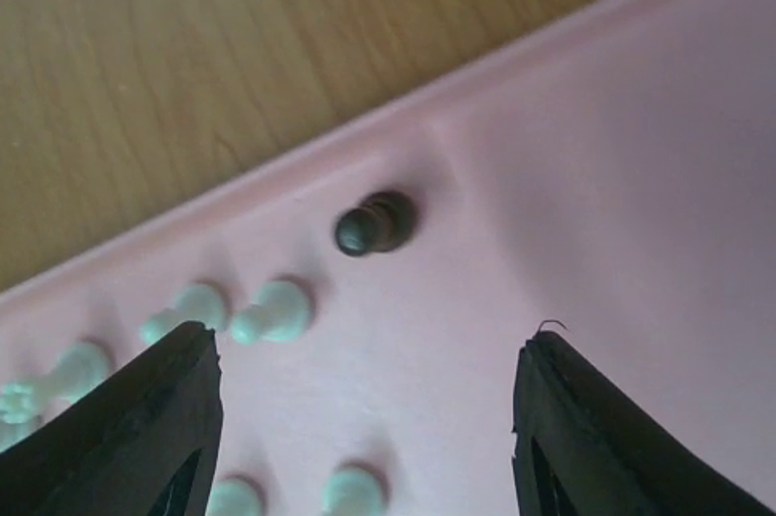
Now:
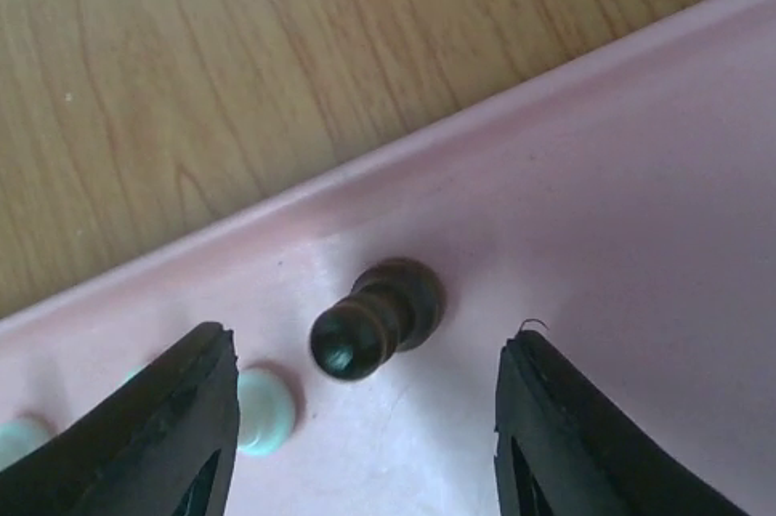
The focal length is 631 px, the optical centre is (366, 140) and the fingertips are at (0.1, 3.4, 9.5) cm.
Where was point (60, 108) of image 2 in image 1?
[114, 96]
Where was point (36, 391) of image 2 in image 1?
[94, 320]
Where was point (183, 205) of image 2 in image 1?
[218, 164]
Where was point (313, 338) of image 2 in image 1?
[335, 230]
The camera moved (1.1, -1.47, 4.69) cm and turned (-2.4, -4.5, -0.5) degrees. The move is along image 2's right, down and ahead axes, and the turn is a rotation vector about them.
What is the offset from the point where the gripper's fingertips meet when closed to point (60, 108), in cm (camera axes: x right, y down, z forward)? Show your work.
Same point in image 1: (114, 96)
Lens distortion: small
Corrected for the turn = (114, 96) rotated by (2.4, 4.5, 0.5) degrees = (169, 69)
Shift in x = 169 - 60 = 109 px
Pixels from centre = 169 - 366 = -197 px
Depth = (focal length * move right - pixels from centre * move ahead) / shift = (631 * 1.1 - (-197) * 4.69) / 109 = (694.1 - (-923.93)) / 109 = 1618.03 / 109 = 14.8 cm
Right of the camera = (x - centre x) * depth / focal length = (60 - 366) * 14.8 / 631 = -7.2 cm
Down from the camera = (y - centre y) * depth / focal length = (108 - 140) * 14.8 / 631 = -0.8 cm
From the fingertips = (right, down, depth) - fingertips = (-7.2, -0.8, 14.8) - (0.1, 3.4, 9.5) = (-7.3, -4.2, 5.3) cm
Between the fingers? no
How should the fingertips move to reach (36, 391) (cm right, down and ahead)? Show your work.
Same point in image 1: (94, 320)
Lens distortion: small
Corrected for the turn = (94, 320) rotated by (2.4, 4.5, 0.5) degrees = (152, 285)
Shift in x = 152 - 36 = 116 px
Pixels from centre = 152 - 366 = -214 px
Depth = (focal length * move right - pixels from centre * move ahead) / shift = (631 * 1.1 - (-214) * 4.69) / 116 = (694.1 - (-1003.66)) / 116 = 1697.76 / 116 = 14.6 cm
Right of the camera: about -7.8 cm
Down from the camera: about 5.9 cm
From the fingertips = (right, down, depth) - fingertips = (-7.8, 5.9, 14.6) - (0.1, 3.4, 9.5) = (-7.9, 2.5, 5.1) cm
Between the fingers? no
